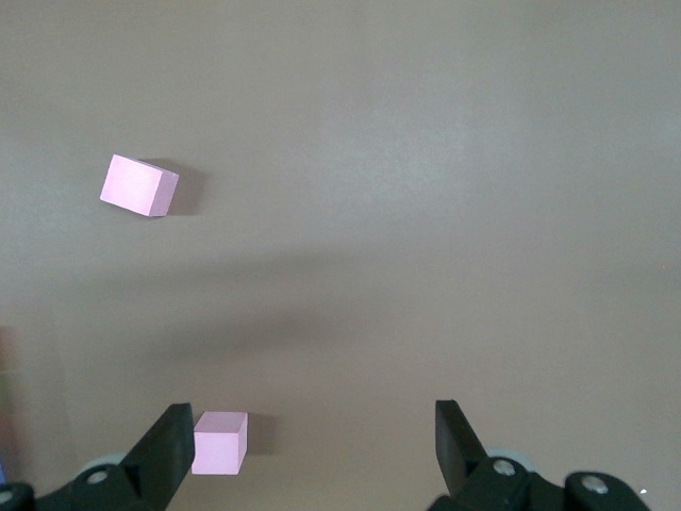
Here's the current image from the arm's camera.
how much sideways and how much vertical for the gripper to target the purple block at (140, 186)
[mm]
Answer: 232 millimetres left, 106 millimetres up.
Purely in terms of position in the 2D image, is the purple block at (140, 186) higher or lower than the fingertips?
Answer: Higher.
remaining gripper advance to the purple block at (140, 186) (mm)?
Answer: 353 millimetres.
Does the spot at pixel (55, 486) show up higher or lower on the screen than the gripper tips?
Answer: Lower.
